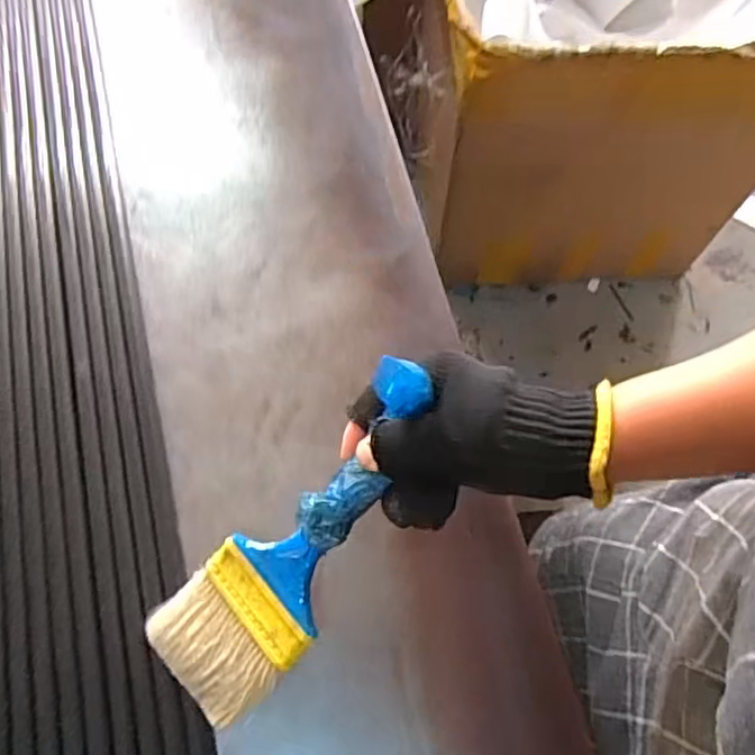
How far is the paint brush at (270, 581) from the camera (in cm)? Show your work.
Edges: (434, 389), (173, 678)
Real size across the view ≈ 20.2 cm
Apparent size = √((434 − 173)² + (678 − 389)²) = 389 px
Focal length ≈ 700 px
Depth = focal length × real size ÷ apparent size = 700 × 20.2 ÷ 389 = 36.3 cm
